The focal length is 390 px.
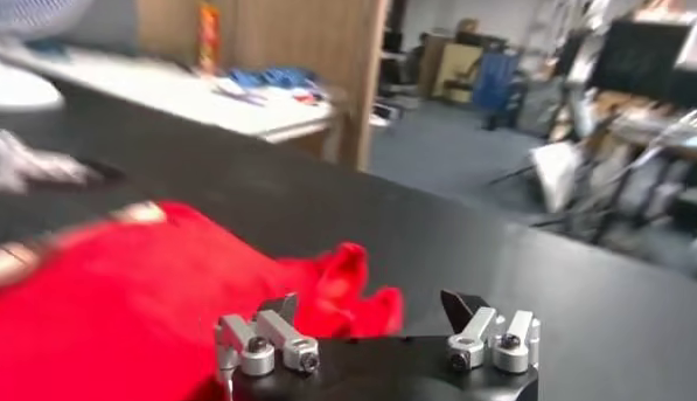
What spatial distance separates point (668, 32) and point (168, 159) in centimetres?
202.9

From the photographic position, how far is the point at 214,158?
2.318 feet

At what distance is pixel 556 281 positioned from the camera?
390 mm

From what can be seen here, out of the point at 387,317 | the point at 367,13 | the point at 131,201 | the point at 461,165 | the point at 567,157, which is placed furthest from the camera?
the point at 461,165

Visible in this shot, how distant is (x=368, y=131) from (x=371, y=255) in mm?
926

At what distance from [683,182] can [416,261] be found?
3195 millimetres

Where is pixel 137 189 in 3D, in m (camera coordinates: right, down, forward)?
(-0.309, -0.015, 0.562)

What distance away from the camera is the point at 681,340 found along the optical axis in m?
0.315

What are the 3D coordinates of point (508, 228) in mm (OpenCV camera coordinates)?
(208, 36, 494)

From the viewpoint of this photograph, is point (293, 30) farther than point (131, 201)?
Yes

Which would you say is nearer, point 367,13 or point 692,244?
point 367,13

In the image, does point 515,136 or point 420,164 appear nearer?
point 420,164

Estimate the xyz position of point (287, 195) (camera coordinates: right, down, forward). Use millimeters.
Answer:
(-90, -7, 570)

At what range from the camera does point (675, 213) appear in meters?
2.439

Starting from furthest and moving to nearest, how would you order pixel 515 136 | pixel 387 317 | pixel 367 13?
pixel 515 136 → pixel 367 13 → pixel 387 317

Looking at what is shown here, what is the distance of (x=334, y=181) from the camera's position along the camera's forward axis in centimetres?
62.6

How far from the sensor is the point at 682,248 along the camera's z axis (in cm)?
203.9

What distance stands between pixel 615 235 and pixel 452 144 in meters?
2.102

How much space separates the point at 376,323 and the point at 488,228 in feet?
0.869

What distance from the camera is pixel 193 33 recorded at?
1.568 meters

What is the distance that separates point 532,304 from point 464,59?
5.205 metres

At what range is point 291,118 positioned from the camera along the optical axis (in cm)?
98.8

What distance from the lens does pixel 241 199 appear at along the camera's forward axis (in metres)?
0.550
